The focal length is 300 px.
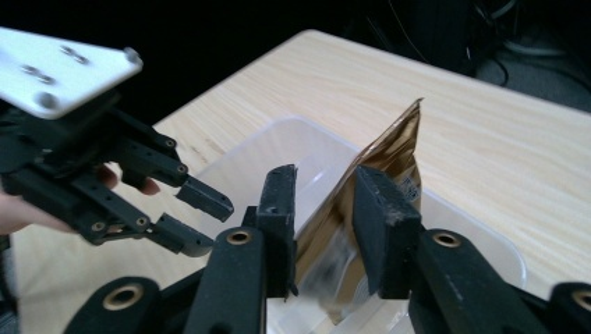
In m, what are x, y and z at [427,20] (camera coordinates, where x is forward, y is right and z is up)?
(1.116, 0.490, 0.544)

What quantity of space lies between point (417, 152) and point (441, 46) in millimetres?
978

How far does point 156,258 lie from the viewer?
13.34 inches

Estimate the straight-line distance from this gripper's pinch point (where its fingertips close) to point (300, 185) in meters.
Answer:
0.24

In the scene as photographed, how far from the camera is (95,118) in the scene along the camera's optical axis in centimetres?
16.7

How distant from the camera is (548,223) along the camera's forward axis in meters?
0.27

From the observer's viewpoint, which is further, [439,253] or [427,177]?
[427,177]

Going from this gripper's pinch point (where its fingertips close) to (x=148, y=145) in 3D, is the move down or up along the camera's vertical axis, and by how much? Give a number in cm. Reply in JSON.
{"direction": "up", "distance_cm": 2.2}

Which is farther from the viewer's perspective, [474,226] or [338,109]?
[338,109]

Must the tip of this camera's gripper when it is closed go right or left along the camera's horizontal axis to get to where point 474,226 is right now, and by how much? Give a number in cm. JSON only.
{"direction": "right", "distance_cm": 10.8}

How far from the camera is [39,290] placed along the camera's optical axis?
13.64 inches

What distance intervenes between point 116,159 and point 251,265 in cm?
17.9

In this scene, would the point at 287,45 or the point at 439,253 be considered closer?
the point at 439,253

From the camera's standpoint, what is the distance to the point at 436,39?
113.0 centimetres

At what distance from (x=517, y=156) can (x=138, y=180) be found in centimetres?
37.1

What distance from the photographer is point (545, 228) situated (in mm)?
269

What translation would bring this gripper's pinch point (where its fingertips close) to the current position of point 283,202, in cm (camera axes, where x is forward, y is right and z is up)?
(-3.5, -1.2, -0.3)

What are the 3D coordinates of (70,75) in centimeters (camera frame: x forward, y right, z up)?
(14.3, -10.7, 4.3)

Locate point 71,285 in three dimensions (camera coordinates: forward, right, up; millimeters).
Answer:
(340, -253, -135)

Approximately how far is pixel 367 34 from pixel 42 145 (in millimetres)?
1324

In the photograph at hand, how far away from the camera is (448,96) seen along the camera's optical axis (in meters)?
0.40

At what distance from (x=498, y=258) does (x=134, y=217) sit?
0.23 m

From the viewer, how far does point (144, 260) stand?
340mm

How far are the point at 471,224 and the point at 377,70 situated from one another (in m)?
0.33

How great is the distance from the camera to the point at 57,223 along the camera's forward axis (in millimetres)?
186

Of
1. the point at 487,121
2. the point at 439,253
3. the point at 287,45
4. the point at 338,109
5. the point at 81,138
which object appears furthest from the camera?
the point at 287,45

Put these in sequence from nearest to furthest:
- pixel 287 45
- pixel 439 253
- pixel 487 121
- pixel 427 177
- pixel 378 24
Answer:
pixel 439 253, pixel 427 177, pixel 487 121, pixel 287 45, pixel 378 24
